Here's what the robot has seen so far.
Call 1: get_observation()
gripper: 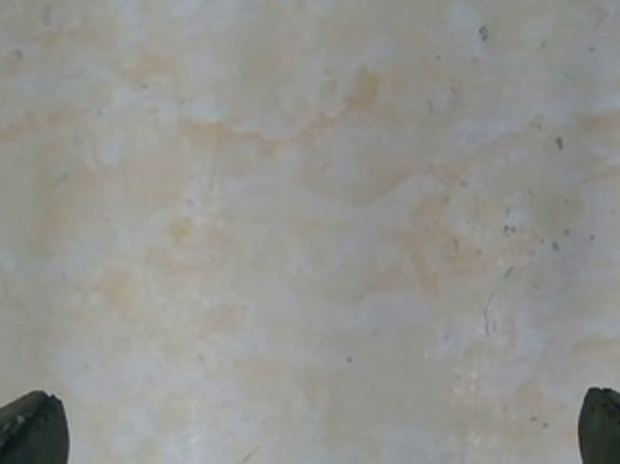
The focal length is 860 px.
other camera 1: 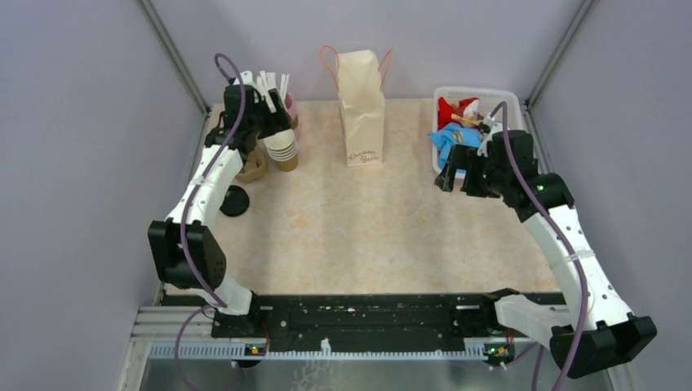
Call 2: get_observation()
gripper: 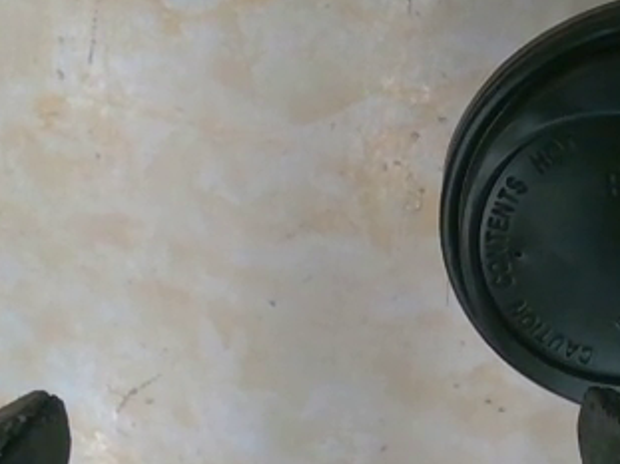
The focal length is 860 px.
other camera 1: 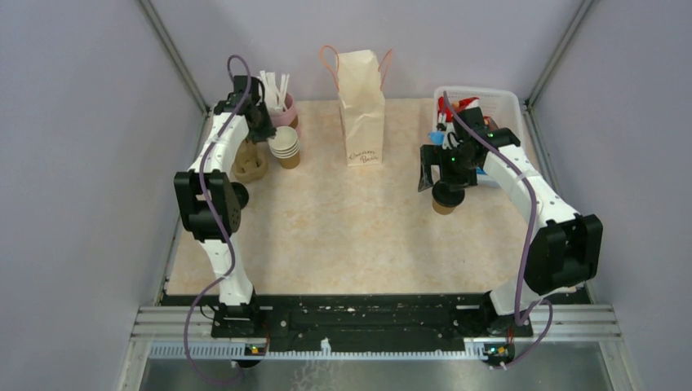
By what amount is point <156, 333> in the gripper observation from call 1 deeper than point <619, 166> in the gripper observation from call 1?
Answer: 8.4 cm
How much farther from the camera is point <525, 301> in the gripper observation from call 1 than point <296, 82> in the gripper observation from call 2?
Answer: 8.0 cm
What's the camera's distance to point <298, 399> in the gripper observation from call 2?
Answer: 33.1 cm
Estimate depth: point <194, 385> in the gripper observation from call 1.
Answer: 42.2 cm
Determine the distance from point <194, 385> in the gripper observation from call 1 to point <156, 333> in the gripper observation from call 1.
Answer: 3.2 cm
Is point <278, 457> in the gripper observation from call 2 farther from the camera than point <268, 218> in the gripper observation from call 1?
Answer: no
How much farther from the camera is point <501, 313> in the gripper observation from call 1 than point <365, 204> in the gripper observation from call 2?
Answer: 7.5 cm
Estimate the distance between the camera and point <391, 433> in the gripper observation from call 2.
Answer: 32.4 cm
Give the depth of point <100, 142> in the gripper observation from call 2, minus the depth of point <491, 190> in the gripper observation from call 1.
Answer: -5.3 cm
